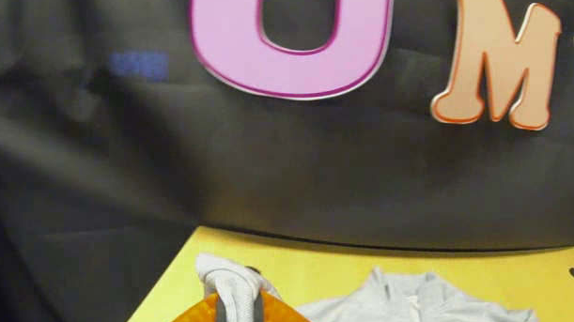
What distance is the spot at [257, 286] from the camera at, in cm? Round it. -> 14 cm from the camera.
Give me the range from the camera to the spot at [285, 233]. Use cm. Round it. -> 57 cm or so.
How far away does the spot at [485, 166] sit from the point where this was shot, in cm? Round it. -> Maybe 50 cm.
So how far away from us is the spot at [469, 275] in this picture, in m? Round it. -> Its depth is about 0.51 m.
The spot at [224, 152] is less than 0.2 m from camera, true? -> no
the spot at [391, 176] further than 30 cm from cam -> yes
